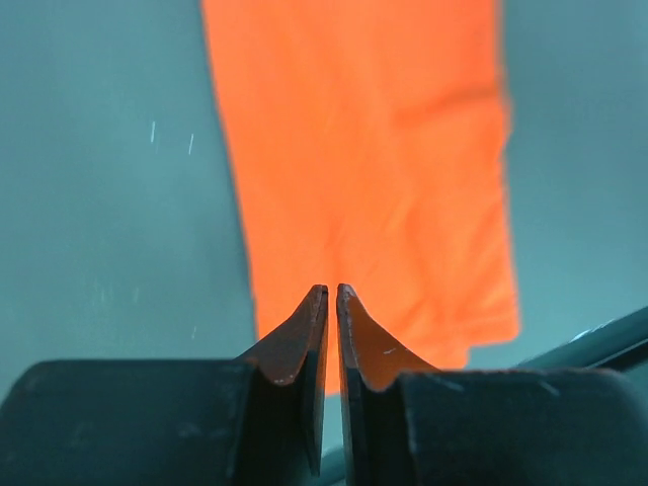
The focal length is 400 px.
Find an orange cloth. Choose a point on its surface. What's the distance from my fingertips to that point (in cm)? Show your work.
Where the fingertips would meet: pixel (331, 294), depth ≈ 14.9 cm
Orange cloth: pixel (362, 106), depth ≈ 23.1 cm
Ahead = object depth − fingertip depth = 23.1 − 14.9 = 8.2 cm
Right of the fingertips ≈ 1.9 cm
Down from the fingertips ≈ -9.9 cm
Straight-line distance = √(ahead² + right² + down²) = √(8.2² + 1.9² + (-9.9)²) = 13.0 cm
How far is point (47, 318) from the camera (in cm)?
21.9
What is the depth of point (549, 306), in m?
0.274
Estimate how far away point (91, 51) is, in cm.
20.6
